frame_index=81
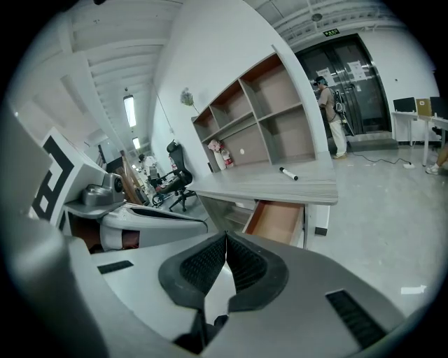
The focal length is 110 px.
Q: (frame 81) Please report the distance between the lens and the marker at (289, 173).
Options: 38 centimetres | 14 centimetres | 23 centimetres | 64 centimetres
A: 38 centimetres
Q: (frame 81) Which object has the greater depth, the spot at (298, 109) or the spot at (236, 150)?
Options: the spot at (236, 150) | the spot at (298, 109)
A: the spot at (236, 150)
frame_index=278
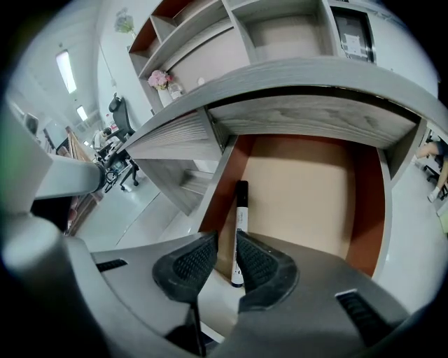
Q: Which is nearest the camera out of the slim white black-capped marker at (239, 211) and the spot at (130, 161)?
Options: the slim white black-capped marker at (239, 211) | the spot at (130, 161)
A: the slim white black-capped marker at (239, 211)
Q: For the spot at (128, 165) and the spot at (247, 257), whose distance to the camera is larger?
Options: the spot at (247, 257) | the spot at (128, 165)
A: the spot at (128, 165)
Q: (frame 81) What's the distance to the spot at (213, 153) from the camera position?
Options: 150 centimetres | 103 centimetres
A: 103 centimetres
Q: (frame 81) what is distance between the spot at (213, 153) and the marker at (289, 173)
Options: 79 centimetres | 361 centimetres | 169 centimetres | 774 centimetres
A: 79 centimetres
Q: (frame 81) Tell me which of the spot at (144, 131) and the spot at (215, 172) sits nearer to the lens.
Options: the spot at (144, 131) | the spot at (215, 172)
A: the spot at (215, 172)
